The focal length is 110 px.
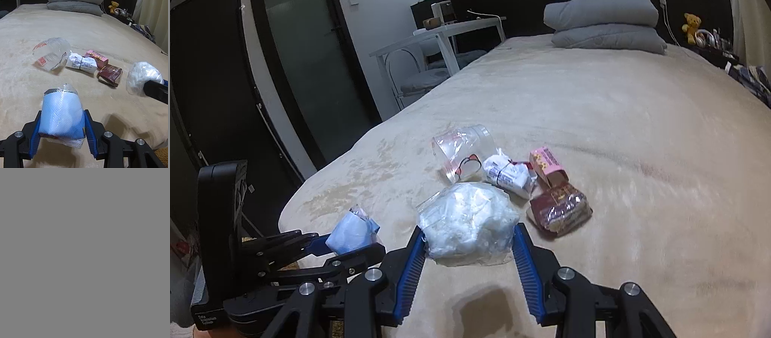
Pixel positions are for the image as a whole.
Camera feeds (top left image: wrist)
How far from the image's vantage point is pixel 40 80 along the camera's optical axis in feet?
0.752

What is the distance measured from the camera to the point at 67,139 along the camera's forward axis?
0.092m

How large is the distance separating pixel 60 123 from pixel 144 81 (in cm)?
10.3

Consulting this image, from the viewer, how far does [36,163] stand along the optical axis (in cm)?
12.2

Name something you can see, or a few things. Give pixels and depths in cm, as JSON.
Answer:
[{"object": "blue wrapped packet", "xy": [62, 115], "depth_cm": 8.9}]

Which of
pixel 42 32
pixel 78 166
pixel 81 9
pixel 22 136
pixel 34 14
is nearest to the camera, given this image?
pixel 22 136

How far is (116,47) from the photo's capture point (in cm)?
45.1

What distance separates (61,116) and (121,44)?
1.688ft

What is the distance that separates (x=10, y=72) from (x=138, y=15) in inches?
90.97

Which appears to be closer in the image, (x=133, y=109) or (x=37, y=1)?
(x=133, y=109)

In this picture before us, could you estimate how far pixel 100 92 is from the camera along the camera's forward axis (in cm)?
25.1

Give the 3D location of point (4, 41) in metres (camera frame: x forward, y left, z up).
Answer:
(0.293, 0.265, 0.150)

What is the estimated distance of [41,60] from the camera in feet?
0.810

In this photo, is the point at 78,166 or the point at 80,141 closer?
the point at 80,141

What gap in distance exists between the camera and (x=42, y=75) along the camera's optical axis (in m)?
0.242

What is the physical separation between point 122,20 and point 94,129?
205.1 centimetres

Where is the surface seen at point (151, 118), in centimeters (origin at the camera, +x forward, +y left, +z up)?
(24.1, -17.8, -8.6)

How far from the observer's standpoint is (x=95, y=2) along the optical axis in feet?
3.628
